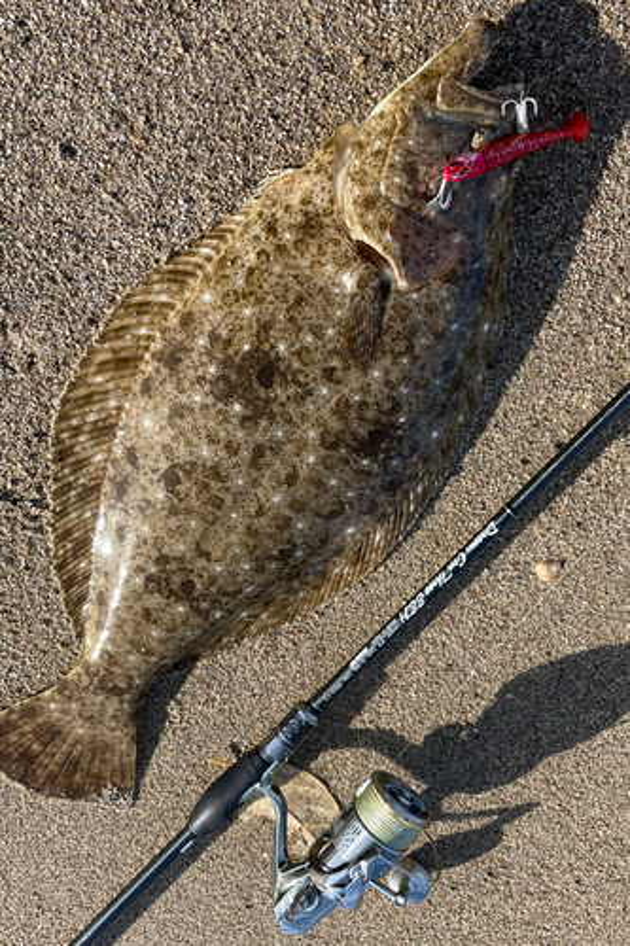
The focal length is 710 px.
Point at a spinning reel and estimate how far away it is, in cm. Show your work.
Location: (352, 854)
Endpoints: (275, 903), (424, 808)
Size in the image = √((424 − 275)² + (903 − 808)²) = 177 px
Real size ≈ 12.6 cm
Distance = focal length × real size / size in the image = 710 × 12.6 / 177 = 50.5 cm
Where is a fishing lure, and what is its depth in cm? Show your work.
Location: (506, 154)
Endpoints: (436, 197), (587, 120)
Size in the image = √((587 − 436)² + (197 − 120)²) = 169 px
Real size ≈ 10.2 cm
Distance = focal length × real size / size in the image = 710 × 10.2 / 169 = 42.9 cm
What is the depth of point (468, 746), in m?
0.584
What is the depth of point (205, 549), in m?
0.463
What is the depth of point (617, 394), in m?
0.504
